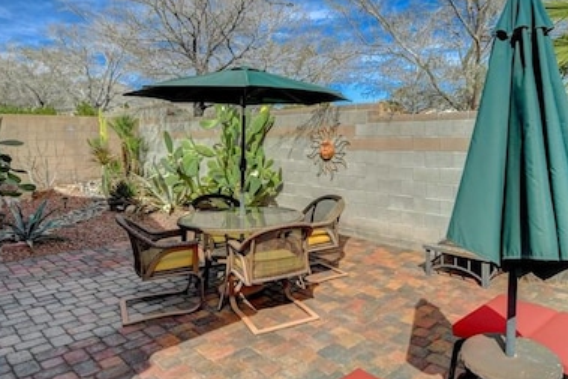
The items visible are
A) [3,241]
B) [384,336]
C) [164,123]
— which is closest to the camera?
[384,336]

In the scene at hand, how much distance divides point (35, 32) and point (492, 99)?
25814 mm

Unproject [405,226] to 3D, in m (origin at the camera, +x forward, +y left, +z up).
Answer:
(6.23, -1.87, -0.56)

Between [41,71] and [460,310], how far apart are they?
1037 inches

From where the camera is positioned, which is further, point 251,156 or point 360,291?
point 251,156

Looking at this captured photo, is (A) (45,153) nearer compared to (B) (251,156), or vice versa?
(B) (251,156)

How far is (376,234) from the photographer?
6661mm

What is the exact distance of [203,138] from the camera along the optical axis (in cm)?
992

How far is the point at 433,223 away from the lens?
585 cm

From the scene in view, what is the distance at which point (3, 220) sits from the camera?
7.60 metres

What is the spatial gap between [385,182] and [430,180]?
0.80 meters

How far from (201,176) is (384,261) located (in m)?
5.08

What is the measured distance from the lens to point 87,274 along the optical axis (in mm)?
5650

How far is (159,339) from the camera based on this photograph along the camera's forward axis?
3.84 m

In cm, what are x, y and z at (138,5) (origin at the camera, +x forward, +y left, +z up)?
(1256, 426, 554)

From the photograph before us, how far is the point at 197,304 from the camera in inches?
175

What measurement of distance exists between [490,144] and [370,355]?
2.12 m

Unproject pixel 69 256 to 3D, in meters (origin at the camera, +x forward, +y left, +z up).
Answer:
(6.48, 2.93, -0.89)

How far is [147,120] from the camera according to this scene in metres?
11.9

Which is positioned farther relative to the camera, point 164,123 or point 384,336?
point 164,123

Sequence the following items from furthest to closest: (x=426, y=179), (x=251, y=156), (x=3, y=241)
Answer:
(x=251, y=156) > (x=3, y=241) > (x=426, y=179)

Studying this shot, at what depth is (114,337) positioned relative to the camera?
3928 mm

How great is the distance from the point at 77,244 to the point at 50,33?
62.0 feet
